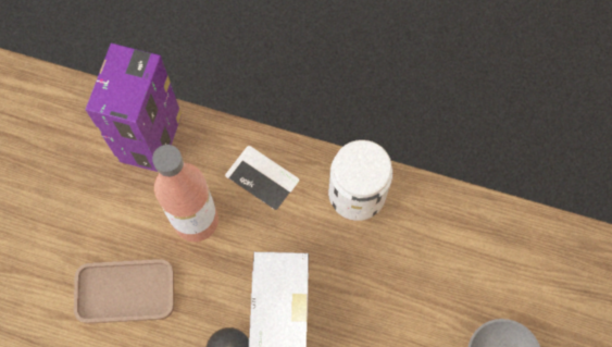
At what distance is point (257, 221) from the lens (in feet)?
3.43

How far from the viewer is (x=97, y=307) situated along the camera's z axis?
3.292 feet

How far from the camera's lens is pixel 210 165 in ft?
3.52

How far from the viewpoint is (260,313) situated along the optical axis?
93.0 cm

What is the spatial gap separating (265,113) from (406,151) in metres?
0.35

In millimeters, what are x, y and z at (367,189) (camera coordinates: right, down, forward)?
(74, 20, 948)

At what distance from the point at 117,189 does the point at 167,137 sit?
0.10 meters

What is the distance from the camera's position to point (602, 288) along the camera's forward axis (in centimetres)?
101.6

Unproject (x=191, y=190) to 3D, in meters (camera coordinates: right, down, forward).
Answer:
(-0.129, 0.020, 0.890)

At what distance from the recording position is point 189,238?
1.02 metres

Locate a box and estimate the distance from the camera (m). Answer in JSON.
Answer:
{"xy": [134, 106], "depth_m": 0.913}

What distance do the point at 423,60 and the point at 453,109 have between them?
0.490ft

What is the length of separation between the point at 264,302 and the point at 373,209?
0.19m

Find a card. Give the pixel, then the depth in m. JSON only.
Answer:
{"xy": [262, 177], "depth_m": 1.065}

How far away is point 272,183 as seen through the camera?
1063 millimetres

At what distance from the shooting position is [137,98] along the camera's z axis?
0.92 metres
